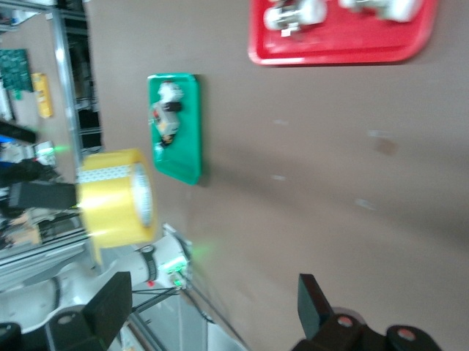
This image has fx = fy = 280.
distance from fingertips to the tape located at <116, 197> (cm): 22.3
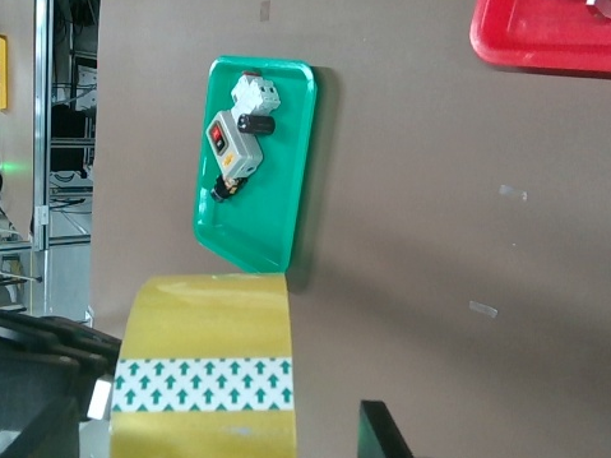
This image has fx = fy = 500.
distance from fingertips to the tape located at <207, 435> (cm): 3.6
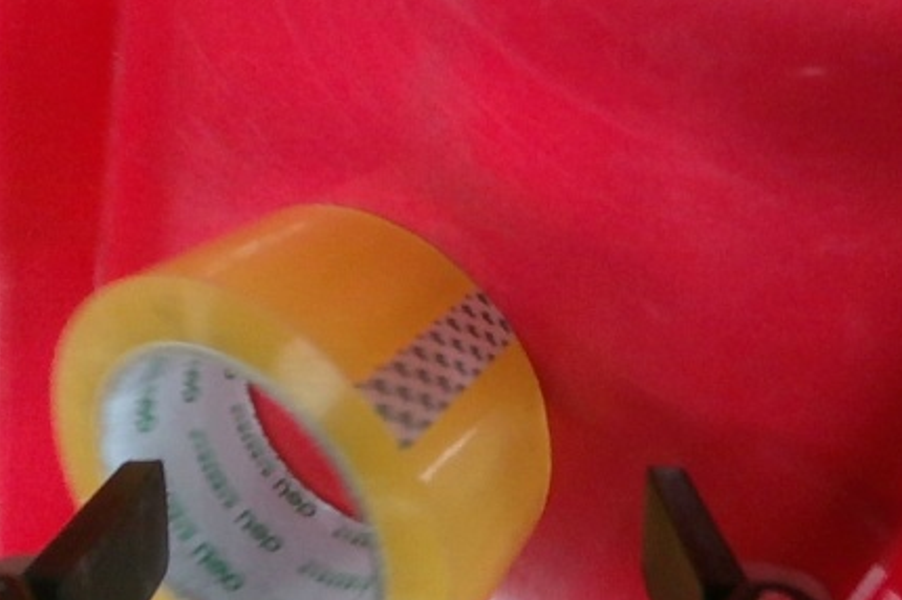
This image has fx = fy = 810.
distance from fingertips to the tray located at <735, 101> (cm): 9.8
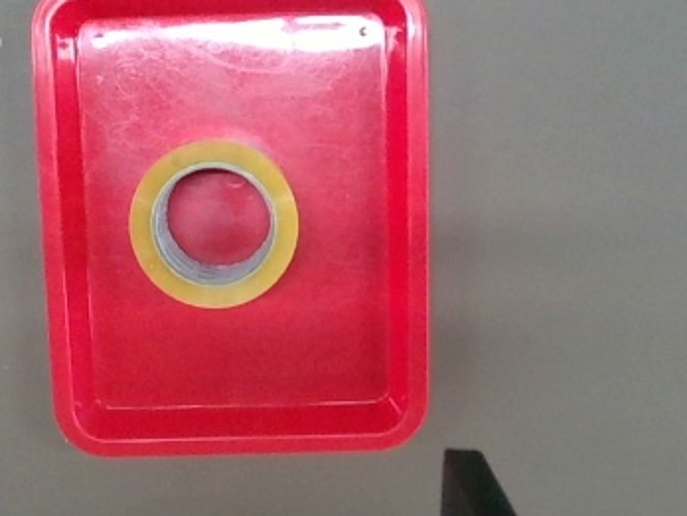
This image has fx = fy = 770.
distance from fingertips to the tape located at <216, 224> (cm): 38.9
